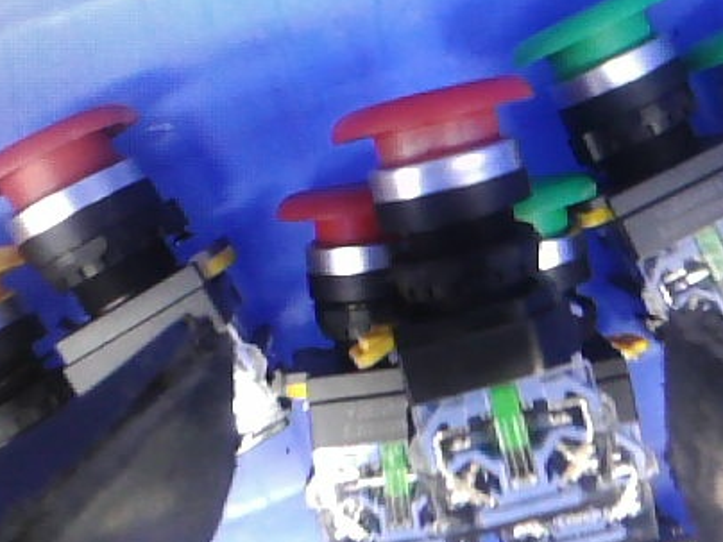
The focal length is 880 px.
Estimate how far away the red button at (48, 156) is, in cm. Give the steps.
Physical size ≈ 1.1 cm
Opposite edges: (37, 133), (63, 186)
Size in the image = sqrt((63 - 37)^2 + (186 - 133)^2) = 59 px
Depth = focal length * physical size / size in the image = 880 * 1.1 / 59 = 16.4 cm
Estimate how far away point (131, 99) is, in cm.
19.9
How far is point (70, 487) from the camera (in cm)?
6.7
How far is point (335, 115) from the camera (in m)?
0.204
